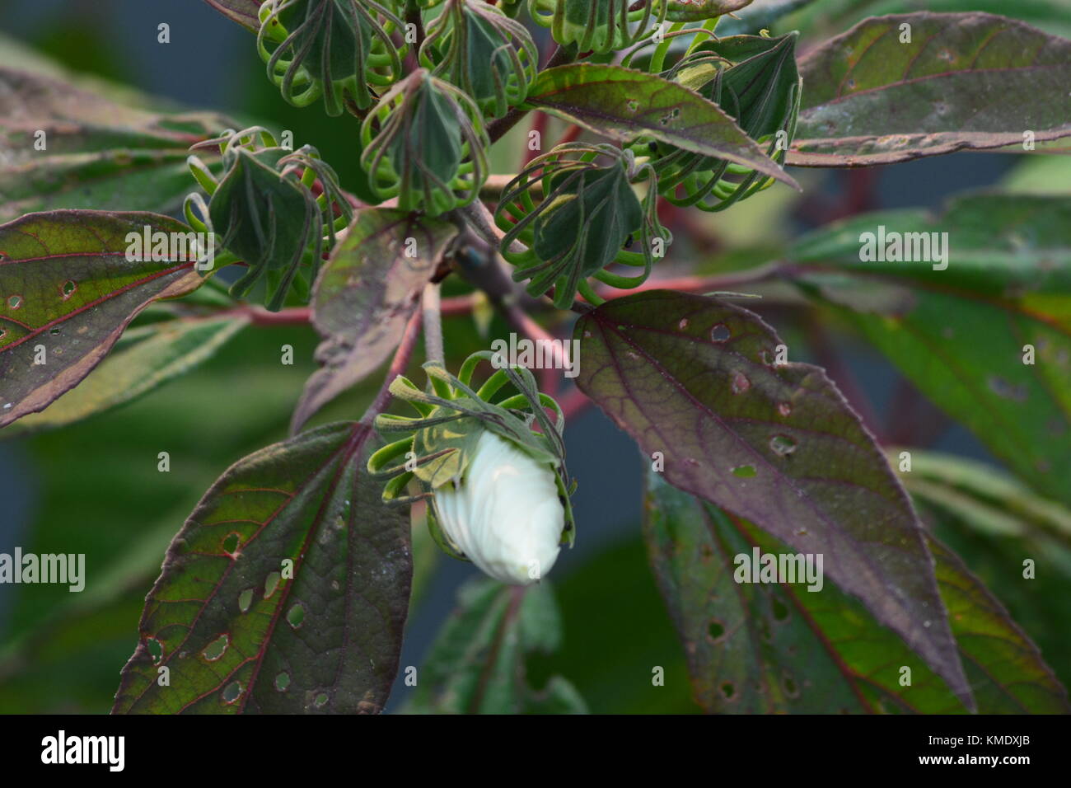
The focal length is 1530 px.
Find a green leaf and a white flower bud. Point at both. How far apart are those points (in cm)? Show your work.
Green leaf: at (767, 448), depth ≈ 33.4 cm
White flower bud: at (503, 512), depth ≈ 31.9 cm
Offset across the image ≈ 5.9 cm
Depth offset = 33.4 − 31.9 = 1.5 cm
Distance = √(offset across the image² + depth offset²) = √(5.9² + 1.5²) = 6.1 cm
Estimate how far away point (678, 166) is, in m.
0.341
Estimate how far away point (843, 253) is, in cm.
50.1
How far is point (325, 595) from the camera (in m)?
0.373
